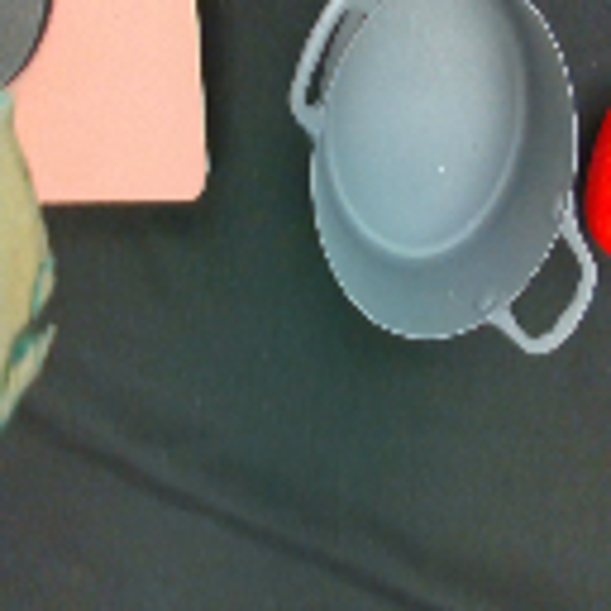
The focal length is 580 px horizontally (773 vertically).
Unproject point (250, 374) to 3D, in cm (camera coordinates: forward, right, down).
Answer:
(37.1, -3.5, 3.0)

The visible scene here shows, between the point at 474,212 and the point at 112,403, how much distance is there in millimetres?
243

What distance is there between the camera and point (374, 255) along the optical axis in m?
0.336

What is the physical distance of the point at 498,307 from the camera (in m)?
0.298

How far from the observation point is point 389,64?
318mm

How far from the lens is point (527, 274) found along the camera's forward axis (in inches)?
11.71

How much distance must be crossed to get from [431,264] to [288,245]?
8.5 centimetres

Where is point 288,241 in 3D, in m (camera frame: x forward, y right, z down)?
(0.347, -0.010, -0.032)

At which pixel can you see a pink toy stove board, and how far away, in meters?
(107, 102), 0.323 meters

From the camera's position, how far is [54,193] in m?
0.333

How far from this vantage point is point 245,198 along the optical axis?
0.341 m

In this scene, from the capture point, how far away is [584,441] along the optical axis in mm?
370

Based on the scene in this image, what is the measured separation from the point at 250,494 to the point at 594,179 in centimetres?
25.5

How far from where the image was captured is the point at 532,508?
15.23 inches

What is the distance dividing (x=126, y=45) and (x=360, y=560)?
0.950 feet
